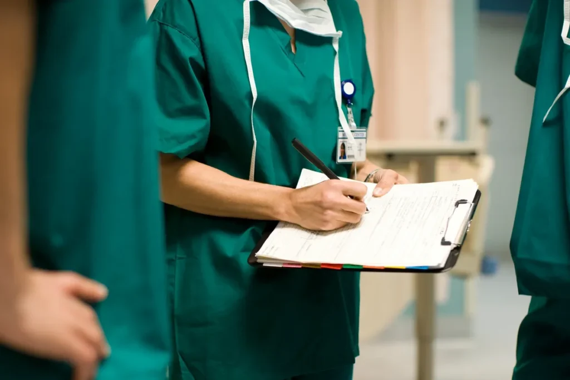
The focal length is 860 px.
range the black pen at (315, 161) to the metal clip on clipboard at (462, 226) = 9.1 in
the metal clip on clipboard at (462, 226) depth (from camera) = 44.8 in
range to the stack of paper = 47.0 in
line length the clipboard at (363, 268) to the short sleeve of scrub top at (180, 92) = 14.2 in
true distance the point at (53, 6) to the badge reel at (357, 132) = 24.4 in
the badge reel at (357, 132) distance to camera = 52.8 in
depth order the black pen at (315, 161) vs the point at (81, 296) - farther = the black pen at (315, 161)
